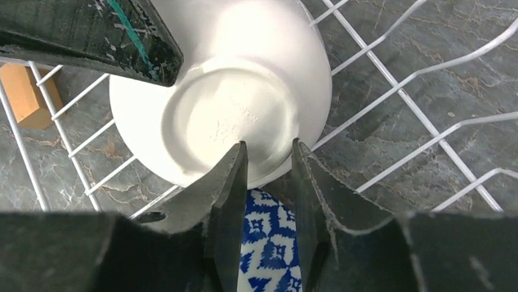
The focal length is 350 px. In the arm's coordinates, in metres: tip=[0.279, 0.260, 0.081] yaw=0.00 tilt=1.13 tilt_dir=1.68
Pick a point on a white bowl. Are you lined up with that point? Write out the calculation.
White bowl: pixel (251, 92)
Spot straight below the gripper: (268, 148)
Gap right in the picture ≈ -0.003 m
Gap up in the picture ≈ 0.020 m
Picture right, in the arm's axes = (cos(yaw), sin(yaw)) = (cos(0.00), sin(0.00)) = (1.000, 0.000)
Picture up, in the arm's axes = (-sin(yaw), cos(yaw)) = (0.000, 1.000)
Move = gap right * picture right + gap up * picture up = -0.003 * (1.000, 0.000) + 0.020 * (0.000, 1.000) = (-0.003, 0.020) m
New position = tip + move = (0.279, 0.260) + (-0.003, 0.020) = (0.276, 0.280) m
Length of the move = sqrt((-0.003)^2 + 0.020^2) = 0.02022 m
Lined up (within 0.02 m)? 0.02022 >= 0.02, so no
